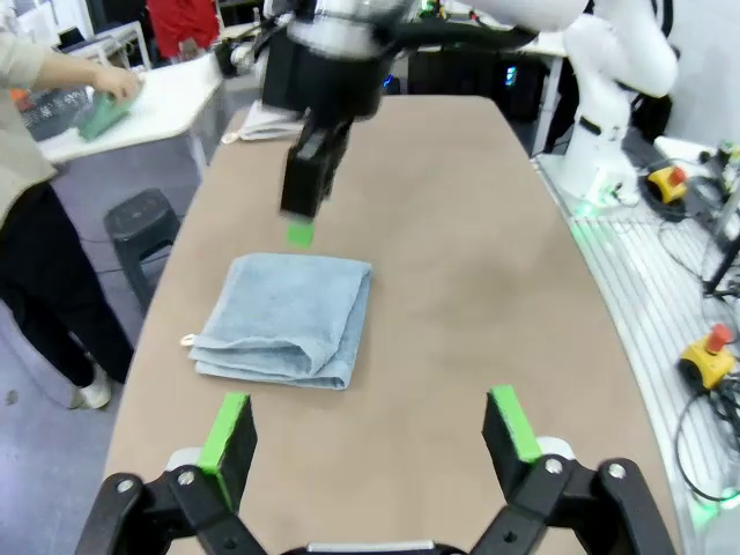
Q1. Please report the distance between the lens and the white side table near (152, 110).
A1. Around 0.982 metres

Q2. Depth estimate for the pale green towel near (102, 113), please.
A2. Around 0.869 metres

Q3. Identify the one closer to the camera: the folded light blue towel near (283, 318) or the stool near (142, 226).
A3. The folded light blue towel

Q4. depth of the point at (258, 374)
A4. Around 0.442 metres

